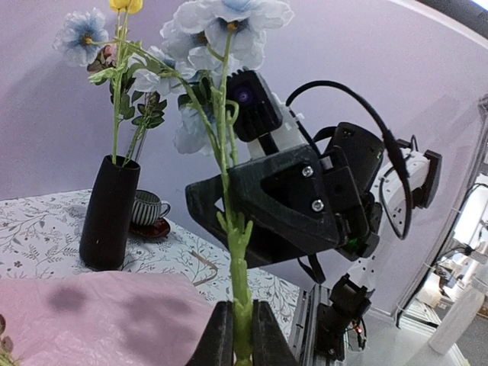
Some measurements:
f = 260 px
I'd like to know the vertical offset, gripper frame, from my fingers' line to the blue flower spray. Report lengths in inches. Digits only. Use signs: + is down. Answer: -4.6
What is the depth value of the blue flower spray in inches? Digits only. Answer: 5.2
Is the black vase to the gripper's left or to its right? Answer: left
